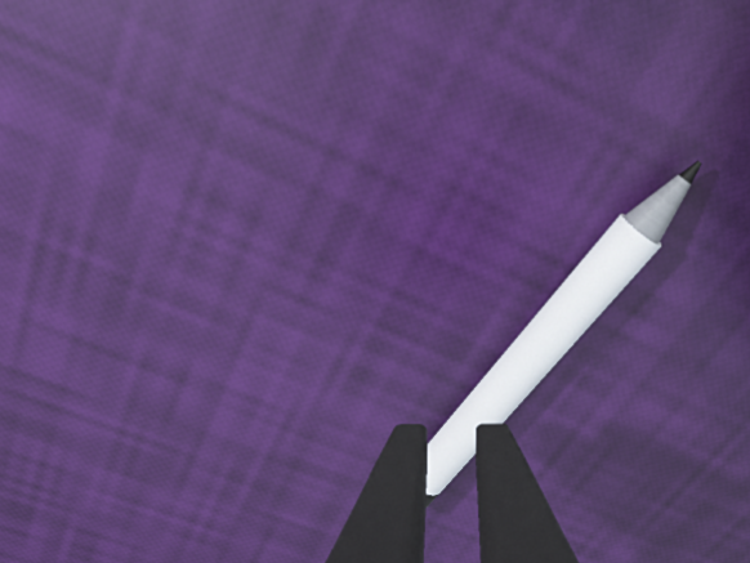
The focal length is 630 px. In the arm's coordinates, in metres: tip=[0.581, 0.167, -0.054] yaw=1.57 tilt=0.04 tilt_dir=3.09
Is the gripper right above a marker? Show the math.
Marker: at (556, 327)
Where the gripper would land: (451, 355)
Gap right in the picture ~ 0.026 m
Gap up in the picture ~ 0.016 m
Picture right, in the arm's axes = (cos(yaw), sin(yaw)) = (cos(1.57), sin(1.57)) = (0.001, 1.000)
Picture up, in the arm's axes = (-sin(yaw), cos(yaw)) = (-1.000, 0.001)
Move = gap right * picture right + gap up * picture up = 0.026 * (0.001, 1.000) + 0.016 * (-1.000, 0.001) = (-0.016, 0.026) m
Goal = tip + move = (0.581, 0.167) + (-0.016, 0.026) = (0.565, 0.193) m
Distance to move = sqrt((-0.016)**2 + 0.026**2) = 0.031 m
Lined up (within 0.02 m)? 0.031 >= 0.02, so no
